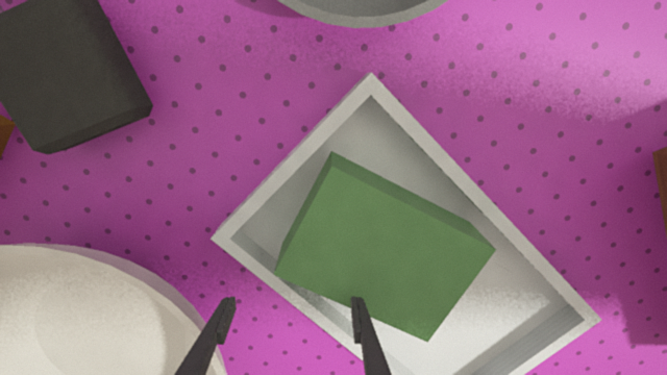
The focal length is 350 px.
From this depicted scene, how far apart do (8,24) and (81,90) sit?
0.026m

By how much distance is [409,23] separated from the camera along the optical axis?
125mm

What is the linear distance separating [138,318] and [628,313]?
8.84 inches

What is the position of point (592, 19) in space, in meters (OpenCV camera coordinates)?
(0.092, -0.060, 0.125)

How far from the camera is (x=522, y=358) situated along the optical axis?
0.156 meters

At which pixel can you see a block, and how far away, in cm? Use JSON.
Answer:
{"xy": [381, 249], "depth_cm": 12.1}

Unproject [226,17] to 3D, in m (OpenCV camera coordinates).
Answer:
(-0.037, -0.060, 0.123)

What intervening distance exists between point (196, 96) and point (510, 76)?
11.7 centimetres

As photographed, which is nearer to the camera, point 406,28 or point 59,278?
point 406,28

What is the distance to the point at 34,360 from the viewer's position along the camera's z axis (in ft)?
0.523

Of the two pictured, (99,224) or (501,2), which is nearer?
(501,2)

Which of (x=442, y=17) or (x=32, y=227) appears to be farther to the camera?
(x=32, y=227)

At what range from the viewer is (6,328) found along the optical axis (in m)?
0.150

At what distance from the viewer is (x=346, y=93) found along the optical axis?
0.432 feet

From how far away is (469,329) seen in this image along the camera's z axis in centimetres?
16.1

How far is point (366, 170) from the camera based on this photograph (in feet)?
0.441

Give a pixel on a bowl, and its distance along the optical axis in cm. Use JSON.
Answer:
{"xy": [91, 315], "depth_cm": 15.5}

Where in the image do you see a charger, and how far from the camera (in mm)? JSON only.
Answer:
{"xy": [66, 74], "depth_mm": 111}

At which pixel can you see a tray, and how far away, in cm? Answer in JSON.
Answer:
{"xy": [493, 307], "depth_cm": 15.8}

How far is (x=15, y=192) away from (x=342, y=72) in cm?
14.0

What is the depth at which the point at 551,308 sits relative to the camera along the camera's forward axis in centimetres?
15.9
